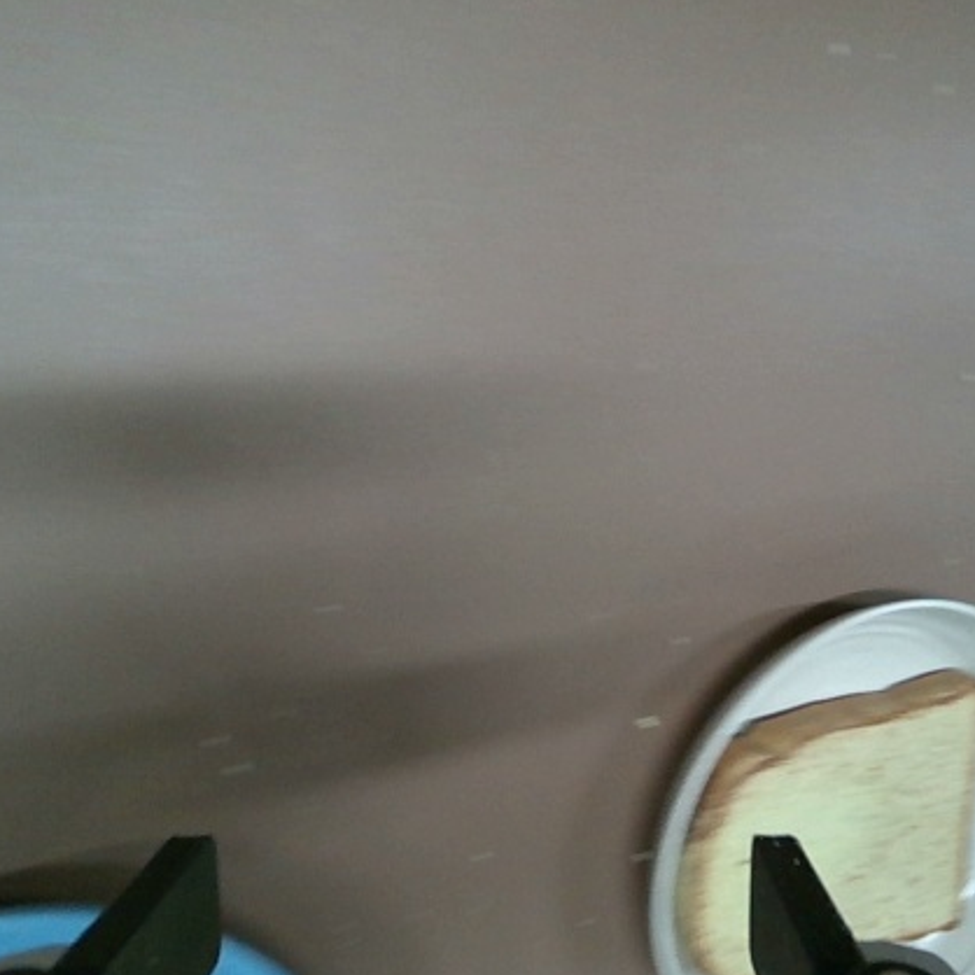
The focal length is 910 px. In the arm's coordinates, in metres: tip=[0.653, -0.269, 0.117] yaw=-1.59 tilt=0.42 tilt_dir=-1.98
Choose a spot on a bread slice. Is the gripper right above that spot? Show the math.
Bread slice: pixel (866, 777)
Where the gripper would land: (353, 629)
Error right in the image ~ 0.188 m
Error up in the image ~ -0.085 m
Image right, in the arm's axes = (cos(yaw), sin(yaw)) = (cos(-1.59), sin(-1.59)) = (-0.019, -1.000)
Image up, in the arm's axes = (-sin(yaw), cos(yaw)) = (1.000, -0.019)
Move = error right * image right + error up * image up = 0.188 * (-0.019, -1.000) + (-0.085) * (1.000, -0.019) = (-0.089, -0.186) m
New position = tip + move = (0.653, -0.269) + (-0.089, -0.186) = (0.564, -0.455) m
Distance to move = sqrt((-0.089)**2 + (-0.186)**2) = 0.206 m
Lined up (within 0.02 m)? 0.206 >= 0.02, so no
